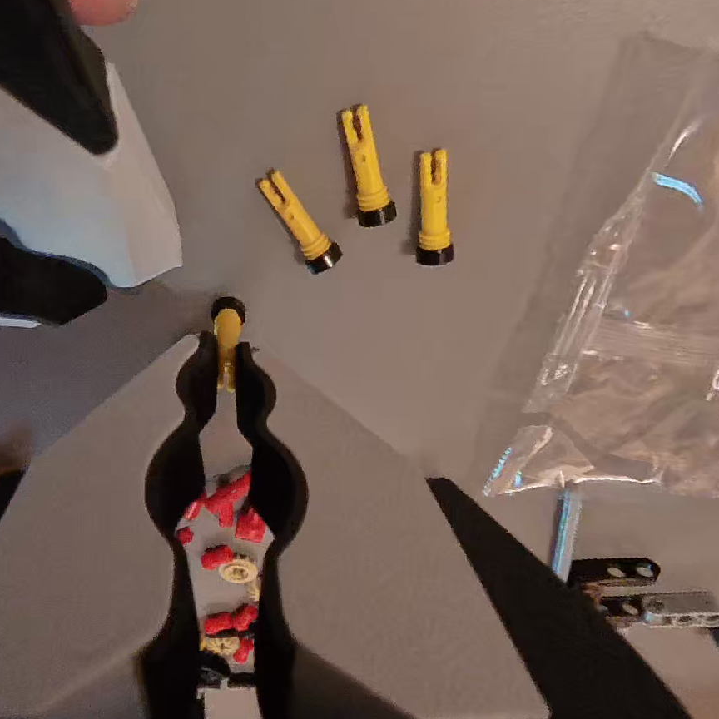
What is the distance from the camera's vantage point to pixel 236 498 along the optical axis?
185mm

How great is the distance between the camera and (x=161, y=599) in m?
0.07

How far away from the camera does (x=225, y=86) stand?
0.421ft

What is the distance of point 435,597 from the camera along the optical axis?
78 millimetres

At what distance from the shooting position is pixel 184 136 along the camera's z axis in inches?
5.23

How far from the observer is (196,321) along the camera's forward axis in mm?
158

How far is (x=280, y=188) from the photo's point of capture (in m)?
0.14

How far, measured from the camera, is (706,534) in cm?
21.6

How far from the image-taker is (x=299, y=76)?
129mm
